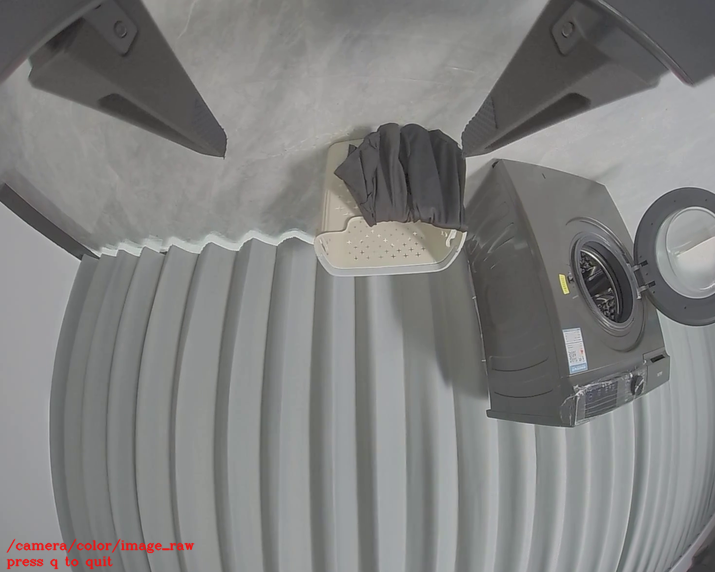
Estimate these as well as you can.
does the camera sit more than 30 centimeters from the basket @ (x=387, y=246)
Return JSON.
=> {"estimate": true}
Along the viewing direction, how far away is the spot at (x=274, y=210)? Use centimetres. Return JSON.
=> {"estimate_cm": 101.7}
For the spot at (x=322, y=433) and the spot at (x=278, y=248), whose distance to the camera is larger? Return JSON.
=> {"estimate": "spot at (x=278, y=248)"}
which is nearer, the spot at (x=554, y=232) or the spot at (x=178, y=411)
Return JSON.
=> {"estimate": "spot at (x=554, y=232)"}
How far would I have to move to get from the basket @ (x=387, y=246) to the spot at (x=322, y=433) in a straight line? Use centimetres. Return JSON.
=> {"estimate_cm": 73.9}
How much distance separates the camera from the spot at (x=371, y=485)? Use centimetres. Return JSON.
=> {"estimate_cm": 81.5}
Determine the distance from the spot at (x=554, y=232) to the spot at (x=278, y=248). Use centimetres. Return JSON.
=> {"estimate_cm": 114.0}
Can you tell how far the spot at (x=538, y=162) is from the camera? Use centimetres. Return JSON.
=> {"estimate_cm": 75.7}
